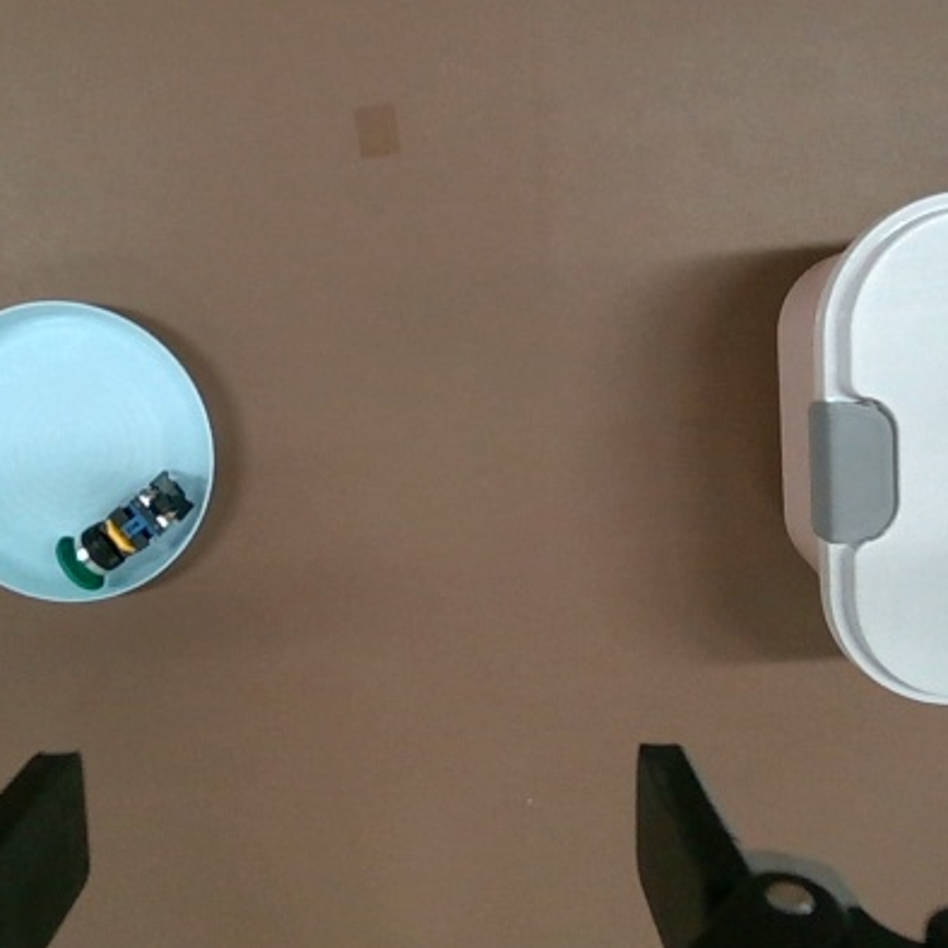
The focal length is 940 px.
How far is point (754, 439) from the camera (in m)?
0.569
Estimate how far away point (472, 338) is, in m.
0.565
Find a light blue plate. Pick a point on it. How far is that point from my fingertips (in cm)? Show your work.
Where the fingertips would meet: at (367, 767), depth: about 16.4 cm
Light blue plate: at (58, 405), depth: about 57.4 cm
Ahead = object depth - fingertip depth = 57.4 - 16.4 = 41.0 cm
Right of the fingertips: about -21.6 cm
Down from the fingertips: about -6.8 cm
Straight-line distance = sqrt(ahead^2 + right^2 + down^2) = sqrt(41.0^2 + (-21.6)^2 + (-6.8)^2) = 46.8 cm
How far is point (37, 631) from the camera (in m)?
0.595
